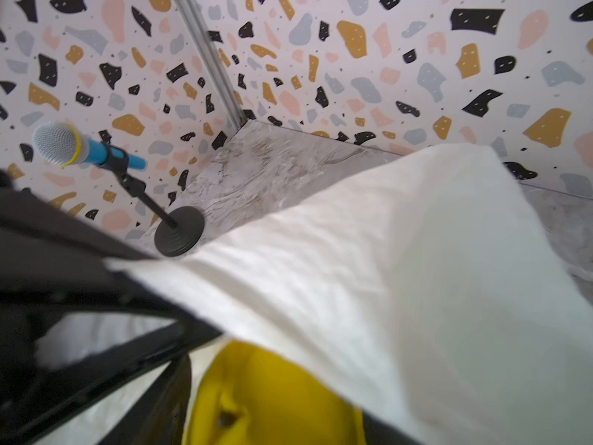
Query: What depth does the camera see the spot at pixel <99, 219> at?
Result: 20.6 inches.
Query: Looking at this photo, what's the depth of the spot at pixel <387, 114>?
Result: 18.3 inches.
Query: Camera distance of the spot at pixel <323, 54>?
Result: 17.7 inches.
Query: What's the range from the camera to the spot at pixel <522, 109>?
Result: 14.0 inches.
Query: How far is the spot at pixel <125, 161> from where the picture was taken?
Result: 15.2 inches.
